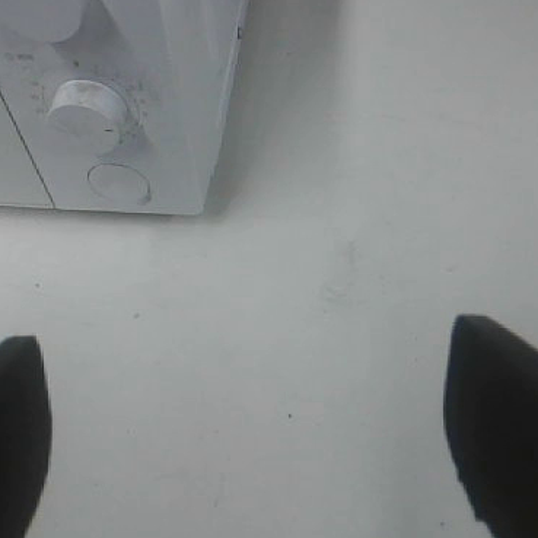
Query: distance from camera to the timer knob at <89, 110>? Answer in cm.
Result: I'd say 35.1 cm.
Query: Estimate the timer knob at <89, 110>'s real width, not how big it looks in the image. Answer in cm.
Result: Maybe 3.8 cm.
